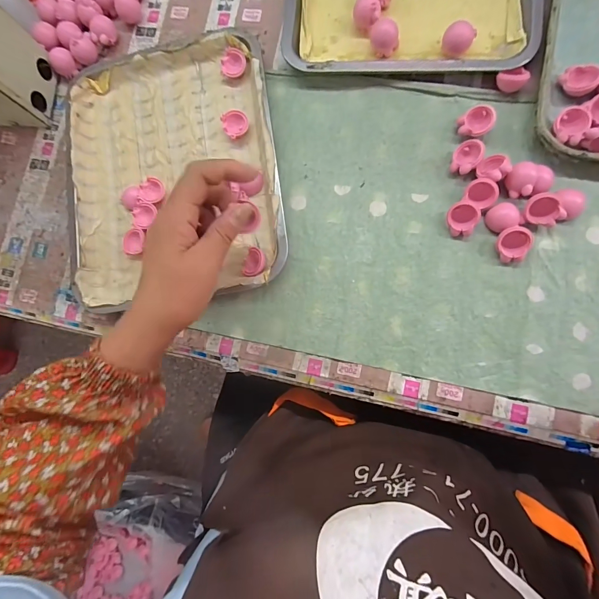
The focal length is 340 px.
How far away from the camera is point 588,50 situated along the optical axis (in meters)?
0.33

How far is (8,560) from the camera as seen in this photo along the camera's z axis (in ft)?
0.73

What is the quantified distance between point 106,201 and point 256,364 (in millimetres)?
267

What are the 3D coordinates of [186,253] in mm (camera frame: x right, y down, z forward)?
(-85, -35, 255)

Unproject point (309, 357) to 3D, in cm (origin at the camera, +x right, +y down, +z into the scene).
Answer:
(1.0, 6.0, 34.7)

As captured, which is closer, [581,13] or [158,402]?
[158,402]

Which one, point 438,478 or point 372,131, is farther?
point 372,131

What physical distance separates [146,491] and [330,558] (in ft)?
3.19

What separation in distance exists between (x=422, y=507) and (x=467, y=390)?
0.13 metres

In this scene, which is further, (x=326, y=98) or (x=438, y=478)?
(x=326, y=98)

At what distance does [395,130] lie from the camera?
0.36 metres

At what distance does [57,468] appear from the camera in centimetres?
23.6

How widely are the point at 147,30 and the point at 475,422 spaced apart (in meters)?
0.59

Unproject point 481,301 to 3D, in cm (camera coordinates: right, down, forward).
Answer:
(17.5, 0.2, 32.8)

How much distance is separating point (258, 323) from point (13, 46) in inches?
16.22

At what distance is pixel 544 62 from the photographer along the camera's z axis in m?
0.33

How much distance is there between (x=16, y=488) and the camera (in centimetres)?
23.2

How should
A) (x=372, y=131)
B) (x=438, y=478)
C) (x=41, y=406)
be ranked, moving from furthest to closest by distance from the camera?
(x=372, y=131) → (x=438, y=478) → (x=41, y=406)

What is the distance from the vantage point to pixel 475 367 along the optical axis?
321mm

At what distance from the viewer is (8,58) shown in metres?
0.37

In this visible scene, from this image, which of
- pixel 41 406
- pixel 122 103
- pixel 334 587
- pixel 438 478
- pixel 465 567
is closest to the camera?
pixel 334 587

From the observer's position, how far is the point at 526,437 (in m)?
0.32

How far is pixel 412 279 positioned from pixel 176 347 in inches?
10.20
